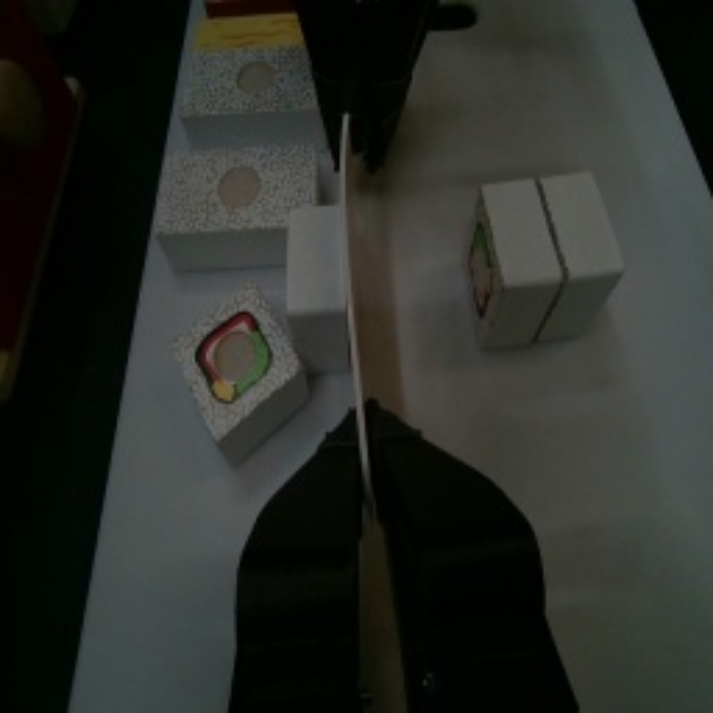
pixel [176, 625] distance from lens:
15.5 centimetres.
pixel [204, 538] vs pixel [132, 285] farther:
Pixel [132, 285].
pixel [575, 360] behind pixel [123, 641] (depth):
2.9 centimetres.
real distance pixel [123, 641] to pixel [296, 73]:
20.1 centimetres.
